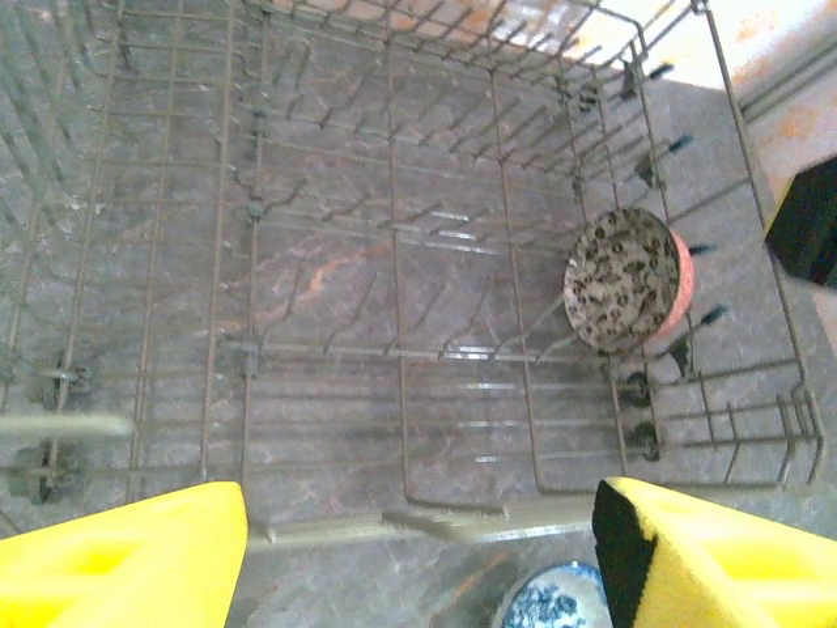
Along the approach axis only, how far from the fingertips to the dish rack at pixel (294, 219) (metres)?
about 0.341 m
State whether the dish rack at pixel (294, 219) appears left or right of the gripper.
left
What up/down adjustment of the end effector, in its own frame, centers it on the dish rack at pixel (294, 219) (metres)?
0.040 m down
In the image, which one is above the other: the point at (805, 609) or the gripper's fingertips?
the gripper's fingertips
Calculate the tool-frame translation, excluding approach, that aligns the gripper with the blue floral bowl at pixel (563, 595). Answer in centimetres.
11.1 cm right and 28.9 cm down
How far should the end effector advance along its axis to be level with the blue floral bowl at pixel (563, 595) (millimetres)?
about 189 mm
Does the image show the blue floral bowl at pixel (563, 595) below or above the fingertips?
below
